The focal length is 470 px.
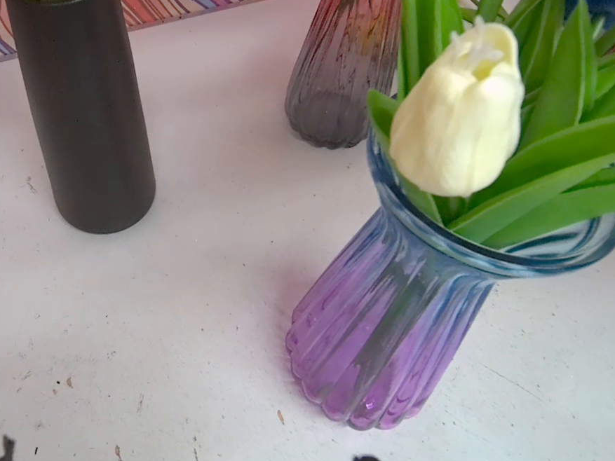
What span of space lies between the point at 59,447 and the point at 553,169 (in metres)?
0.326

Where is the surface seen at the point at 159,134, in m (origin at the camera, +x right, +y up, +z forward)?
(-0.161, 0.098, 0.489)

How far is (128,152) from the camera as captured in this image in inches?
14.08

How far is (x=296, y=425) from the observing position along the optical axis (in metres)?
0.359

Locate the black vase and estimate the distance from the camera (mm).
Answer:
(84,99), 296 mm

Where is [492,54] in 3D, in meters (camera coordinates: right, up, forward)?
(0.043, 0.041, 0.132)

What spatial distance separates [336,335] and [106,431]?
178mm

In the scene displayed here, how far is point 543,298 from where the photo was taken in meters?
0.469

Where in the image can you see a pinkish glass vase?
[341,62]

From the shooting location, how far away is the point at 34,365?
33.0cm

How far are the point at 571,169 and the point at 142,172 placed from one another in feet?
1.028

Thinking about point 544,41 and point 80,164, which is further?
point 80,164

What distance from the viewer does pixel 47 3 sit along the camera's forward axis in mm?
247

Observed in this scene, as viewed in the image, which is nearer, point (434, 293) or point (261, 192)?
point (434, 293)

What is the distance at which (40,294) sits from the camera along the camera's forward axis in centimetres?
36.1

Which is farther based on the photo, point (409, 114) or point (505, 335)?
point (505, 335)

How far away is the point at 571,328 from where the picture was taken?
0.458m

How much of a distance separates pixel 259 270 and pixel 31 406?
0.701 feet

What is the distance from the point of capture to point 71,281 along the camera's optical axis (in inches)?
14.73
